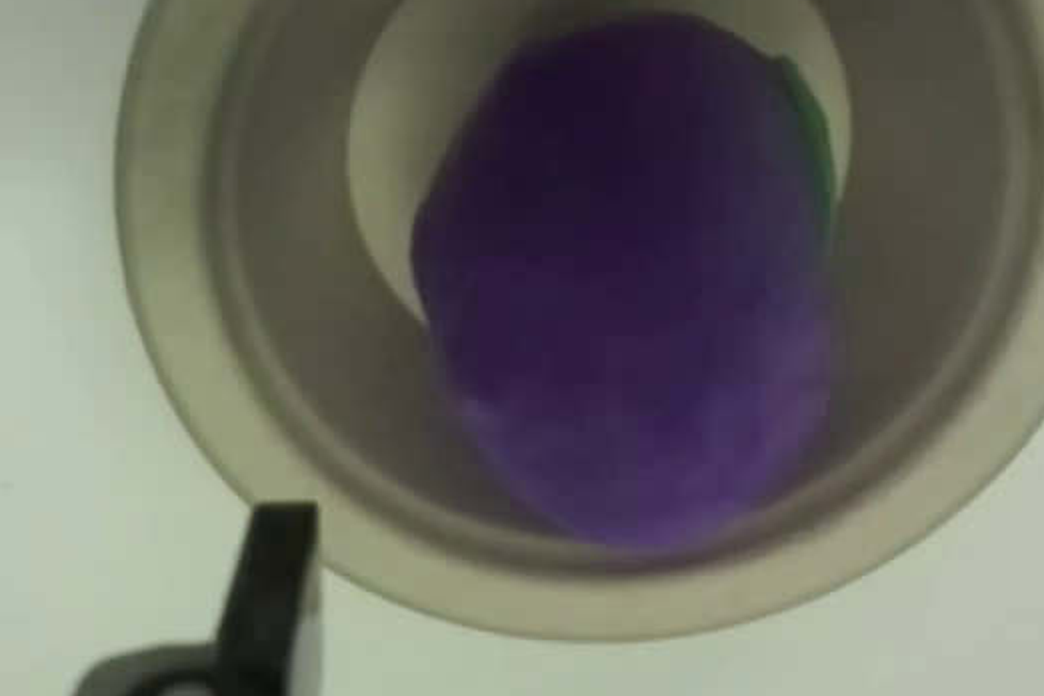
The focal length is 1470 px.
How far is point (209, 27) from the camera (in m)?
0.22
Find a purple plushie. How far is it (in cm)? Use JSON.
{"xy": [623, 221], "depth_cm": 20.5}
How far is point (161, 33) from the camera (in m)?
0.22
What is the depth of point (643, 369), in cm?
20.7
